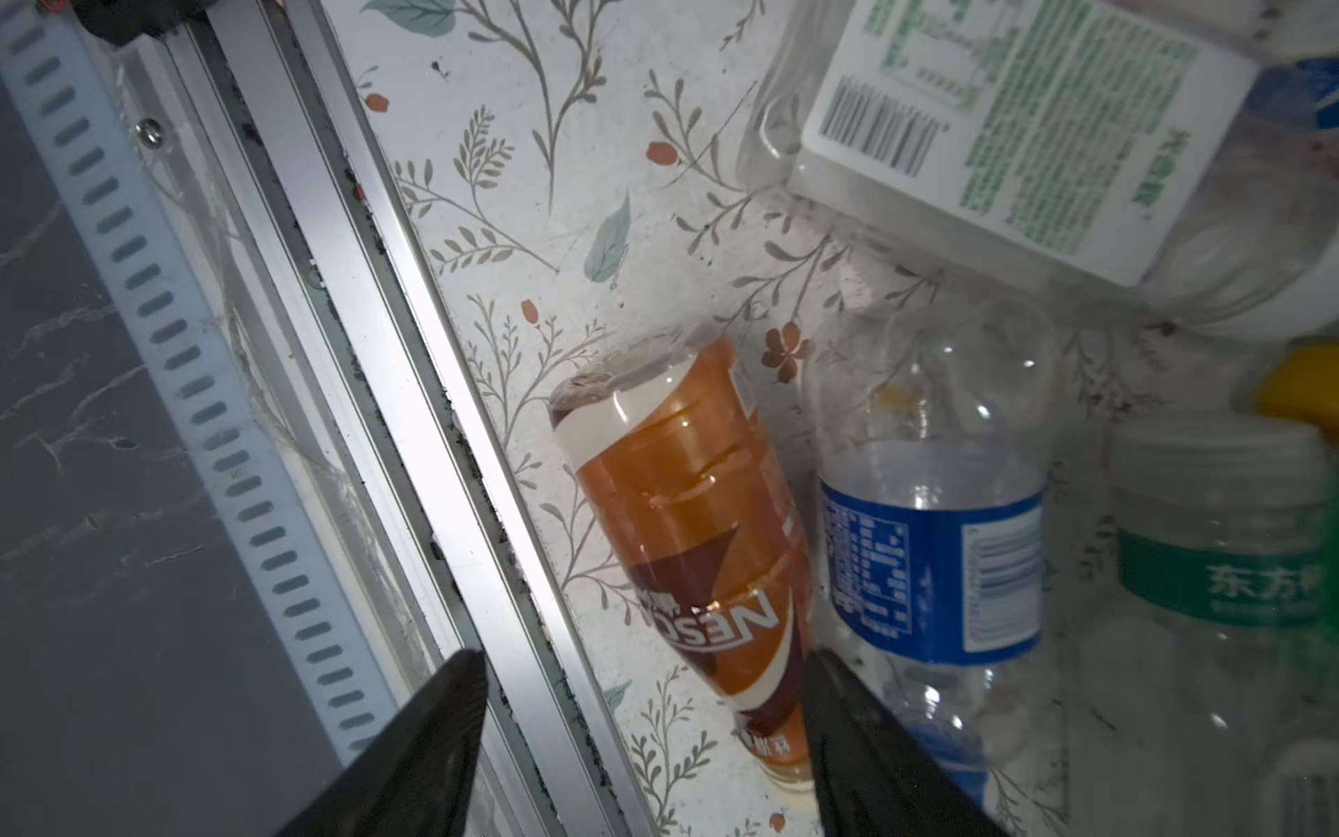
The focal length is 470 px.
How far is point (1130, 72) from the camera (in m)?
0.113
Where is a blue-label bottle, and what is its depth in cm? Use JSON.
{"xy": [935, 552], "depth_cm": 11.9}
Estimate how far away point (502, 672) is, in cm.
20.3
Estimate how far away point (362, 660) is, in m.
0.207
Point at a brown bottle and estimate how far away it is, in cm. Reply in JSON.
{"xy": [689, 522], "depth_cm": 12.1}
